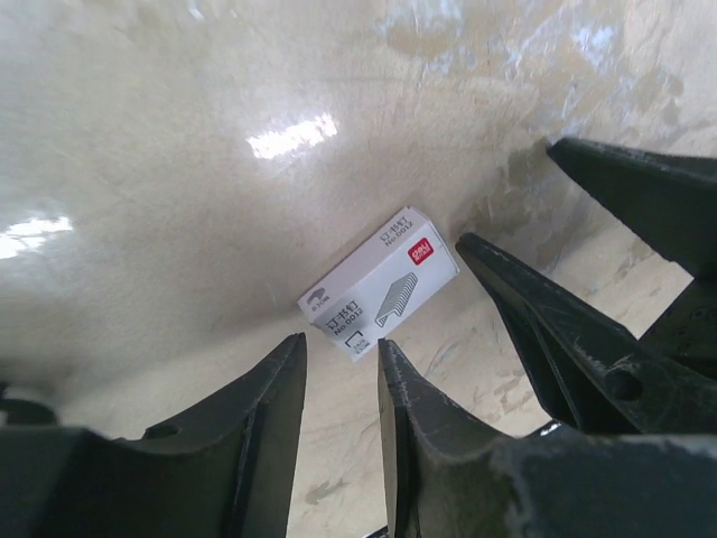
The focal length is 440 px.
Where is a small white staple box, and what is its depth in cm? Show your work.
Position in the image: (404, 262)
Edges: (324, 332), (439, 234)
Size in pixels = sqrt((439 - 324)**2 + (332 - 234)**2) = 151 px
Actual size ~ 5.4 cm
Distance = focal length * actual size / size in pixels = 440 * 5.4 / 151 = 15.7 cm
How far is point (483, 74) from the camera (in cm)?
15.0
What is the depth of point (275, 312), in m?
0.160
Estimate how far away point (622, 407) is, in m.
0.112
